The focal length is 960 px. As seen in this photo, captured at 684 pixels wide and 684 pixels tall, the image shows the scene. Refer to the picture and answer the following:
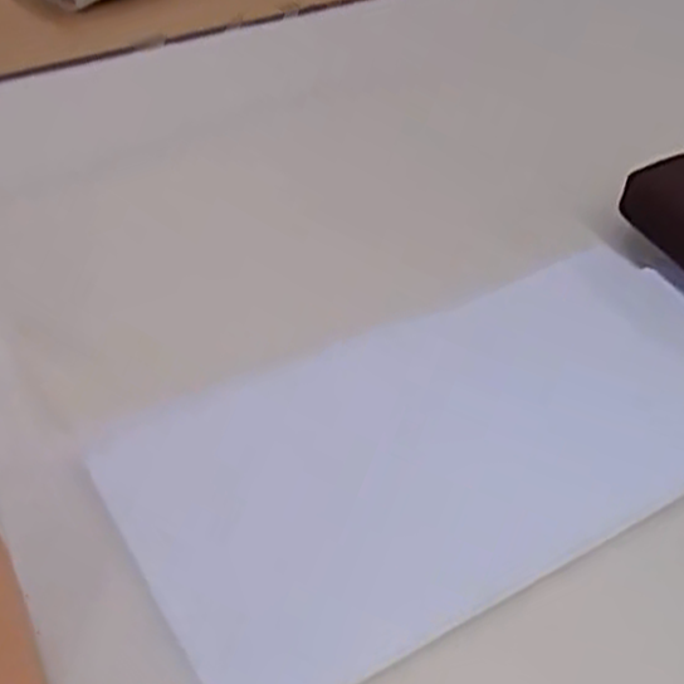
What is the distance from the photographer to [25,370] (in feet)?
1.438

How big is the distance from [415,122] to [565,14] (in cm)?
13.6

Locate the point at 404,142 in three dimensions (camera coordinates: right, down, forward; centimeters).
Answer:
(4.5, -13.9, 69.1)

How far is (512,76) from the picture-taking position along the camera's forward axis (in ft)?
2.317

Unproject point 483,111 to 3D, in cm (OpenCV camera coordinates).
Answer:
(10.2, -16.4, 70.1)

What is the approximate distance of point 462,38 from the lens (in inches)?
28.03

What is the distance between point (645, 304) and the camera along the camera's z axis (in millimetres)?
471

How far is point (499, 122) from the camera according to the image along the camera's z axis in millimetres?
695

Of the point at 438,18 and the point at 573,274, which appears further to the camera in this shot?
the point at 438,18

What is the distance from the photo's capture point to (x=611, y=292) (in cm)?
47.8

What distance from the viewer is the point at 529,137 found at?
673mm

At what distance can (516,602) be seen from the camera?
0.345 meters

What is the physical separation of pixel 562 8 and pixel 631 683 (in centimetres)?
53.1

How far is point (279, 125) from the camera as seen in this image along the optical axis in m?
0.697

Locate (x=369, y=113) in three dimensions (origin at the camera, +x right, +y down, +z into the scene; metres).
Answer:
(0.020, -0.161, 0.699)

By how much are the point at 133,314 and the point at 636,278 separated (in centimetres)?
25.7

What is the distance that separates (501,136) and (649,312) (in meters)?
0.255

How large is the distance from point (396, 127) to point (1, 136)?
0.862 feet

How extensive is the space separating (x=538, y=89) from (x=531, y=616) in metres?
0.456
